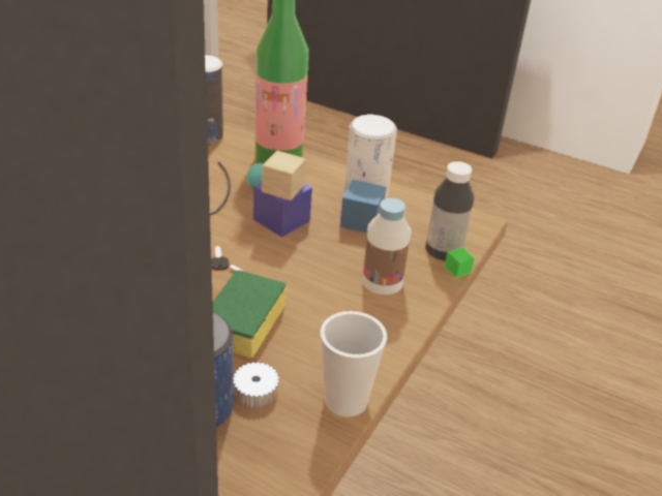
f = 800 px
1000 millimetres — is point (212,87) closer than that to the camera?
no

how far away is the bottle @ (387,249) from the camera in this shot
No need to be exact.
roughly 986 millimetres

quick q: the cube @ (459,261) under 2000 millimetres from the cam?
yes

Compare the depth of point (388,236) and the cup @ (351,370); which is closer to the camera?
the cup @ (351,370)

